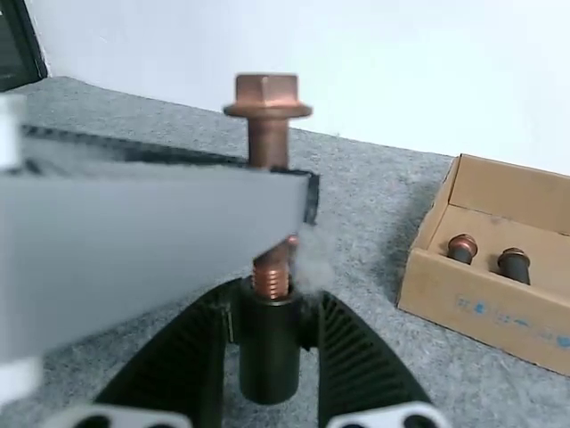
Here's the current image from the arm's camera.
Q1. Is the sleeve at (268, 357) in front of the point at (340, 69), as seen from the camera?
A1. yes

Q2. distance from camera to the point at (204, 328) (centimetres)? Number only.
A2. 9

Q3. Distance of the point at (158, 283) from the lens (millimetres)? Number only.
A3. 61

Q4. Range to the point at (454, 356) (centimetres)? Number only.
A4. 23

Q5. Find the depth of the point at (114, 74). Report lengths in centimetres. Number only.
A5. 61

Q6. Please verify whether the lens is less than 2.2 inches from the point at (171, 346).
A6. no

